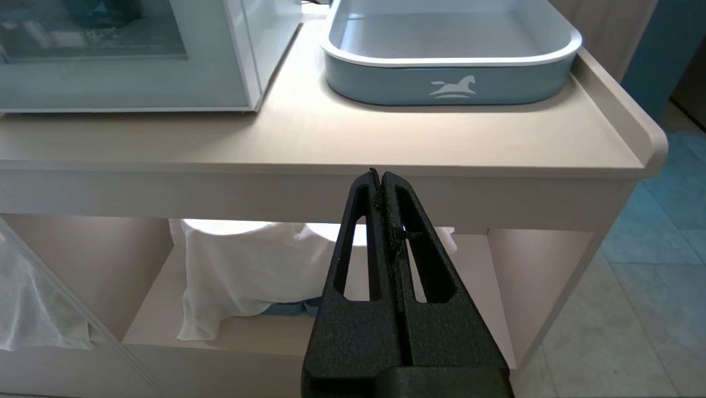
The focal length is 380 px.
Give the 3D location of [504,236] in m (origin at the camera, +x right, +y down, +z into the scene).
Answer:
(0.334, 0.083, 0.850)

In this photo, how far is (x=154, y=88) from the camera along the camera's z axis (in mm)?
471

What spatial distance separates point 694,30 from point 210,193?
2024 mm

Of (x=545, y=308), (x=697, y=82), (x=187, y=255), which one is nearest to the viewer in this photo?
(x=545, y=308)

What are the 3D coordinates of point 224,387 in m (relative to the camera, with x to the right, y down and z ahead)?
(-0.315, 0.459, 0.925)

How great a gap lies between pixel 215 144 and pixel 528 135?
0.364 m

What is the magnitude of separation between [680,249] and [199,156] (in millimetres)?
1753

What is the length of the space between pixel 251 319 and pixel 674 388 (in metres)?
1.243

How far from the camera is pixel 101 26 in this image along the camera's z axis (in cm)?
42.5

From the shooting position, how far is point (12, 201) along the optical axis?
0.513 meters

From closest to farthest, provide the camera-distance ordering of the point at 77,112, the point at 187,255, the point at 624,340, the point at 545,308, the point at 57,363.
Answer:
1. the point at 77,112
2. the point at 545,308
3. the point at 187,255
4. the point at 57,363
5. the point at 624,340

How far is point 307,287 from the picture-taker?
754 mm

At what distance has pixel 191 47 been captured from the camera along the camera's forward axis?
433 mm

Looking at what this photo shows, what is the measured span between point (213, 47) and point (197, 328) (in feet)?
2.012

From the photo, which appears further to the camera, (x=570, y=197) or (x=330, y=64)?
(x=330, y=64)

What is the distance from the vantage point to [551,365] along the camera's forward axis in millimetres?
1169

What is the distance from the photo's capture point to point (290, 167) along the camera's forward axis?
1.399 feet

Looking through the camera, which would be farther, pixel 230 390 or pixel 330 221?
pixel 230 390

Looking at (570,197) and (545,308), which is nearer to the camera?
(570,197)

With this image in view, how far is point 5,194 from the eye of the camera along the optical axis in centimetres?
50.2

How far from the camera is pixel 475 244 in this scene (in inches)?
38.42

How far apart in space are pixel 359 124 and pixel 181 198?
239mm

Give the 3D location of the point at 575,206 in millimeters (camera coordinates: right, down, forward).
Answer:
(259, 9, 448)
